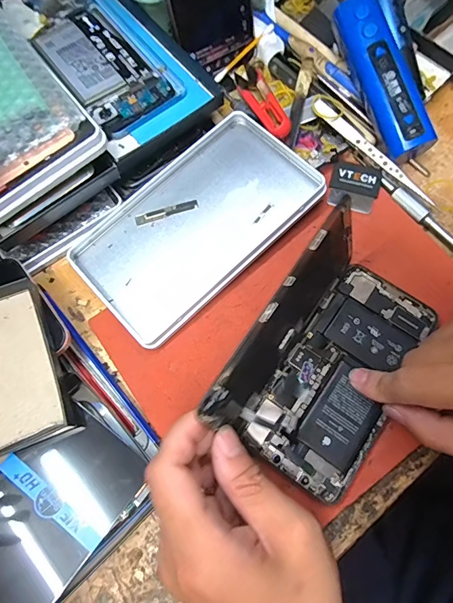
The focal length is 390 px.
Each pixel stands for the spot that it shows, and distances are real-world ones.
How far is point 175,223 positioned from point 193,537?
215 millimetres

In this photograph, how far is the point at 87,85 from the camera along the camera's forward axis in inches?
11.69

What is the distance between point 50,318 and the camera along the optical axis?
0.255 metres

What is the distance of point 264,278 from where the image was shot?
301 mm

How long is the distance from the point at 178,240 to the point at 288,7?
10.69 inches

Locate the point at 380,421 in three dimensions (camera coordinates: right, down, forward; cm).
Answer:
(10.2, 8.0, 26.1)

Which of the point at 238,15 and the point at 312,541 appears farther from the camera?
the point at 238,15

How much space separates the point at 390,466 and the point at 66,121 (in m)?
0.304

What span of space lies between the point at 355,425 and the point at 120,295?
0.187m

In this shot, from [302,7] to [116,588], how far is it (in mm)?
507

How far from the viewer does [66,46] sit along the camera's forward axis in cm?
30.5

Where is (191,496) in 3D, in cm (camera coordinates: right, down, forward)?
(-1.6, 9.1, 18.2)

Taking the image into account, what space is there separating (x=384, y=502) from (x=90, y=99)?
0.351 meters

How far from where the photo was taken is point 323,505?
246 millimetres

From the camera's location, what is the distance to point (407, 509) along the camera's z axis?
0.410 m

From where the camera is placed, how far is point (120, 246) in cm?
30.5

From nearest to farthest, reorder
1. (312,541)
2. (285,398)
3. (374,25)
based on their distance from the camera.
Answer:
(312,541) → (285,398) → (374,25)

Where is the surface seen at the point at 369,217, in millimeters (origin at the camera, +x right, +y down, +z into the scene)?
(116, -68, 318)

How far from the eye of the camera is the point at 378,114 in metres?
0.313

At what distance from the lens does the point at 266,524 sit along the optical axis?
19.4cm

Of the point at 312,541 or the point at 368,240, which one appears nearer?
the point at 312,541

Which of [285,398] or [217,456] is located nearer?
[217,456]

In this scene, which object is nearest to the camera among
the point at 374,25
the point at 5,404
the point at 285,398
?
the point at 5,404
